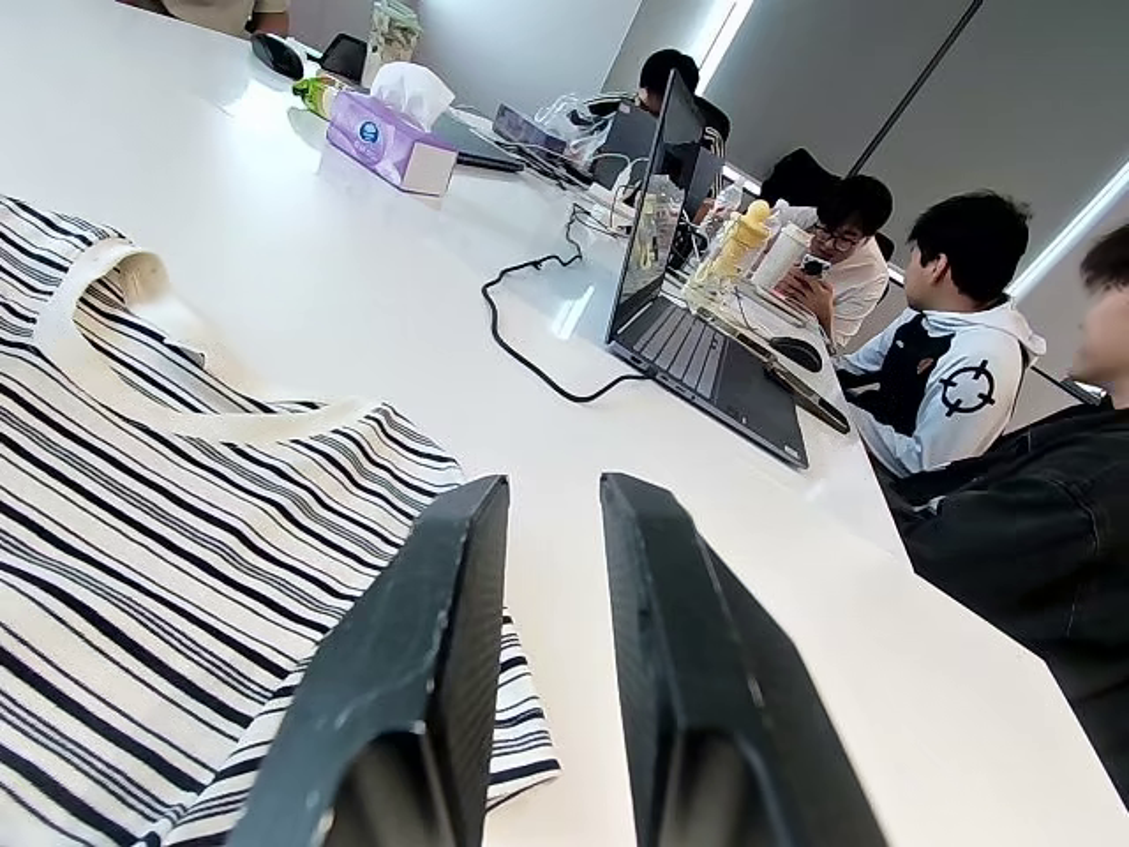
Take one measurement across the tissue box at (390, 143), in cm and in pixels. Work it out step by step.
Physical span ≈ 7.0 cm
Edge pixels: (374, 170), (407, 118)
Span in the image = √((407 − 374)² + (170 − 118)²) = 62 px
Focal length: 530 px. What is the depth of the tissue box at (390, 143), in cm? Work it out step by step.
Distance from the camera = focal length × physical span ÷ span in the image = 530 × 7.0 ÷ 62 = 59.8 cm
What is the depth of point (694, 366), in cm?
63.1
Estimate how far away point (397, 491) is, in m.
0.26
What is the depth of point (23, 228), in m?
0.27
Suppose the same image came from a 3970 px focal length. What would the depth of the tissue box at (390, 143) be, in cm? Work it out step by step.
Distance from the camera = focal length × physical span ÷ span in the image = 3970 × 7.0 ÷ 62 = 448.2 cm
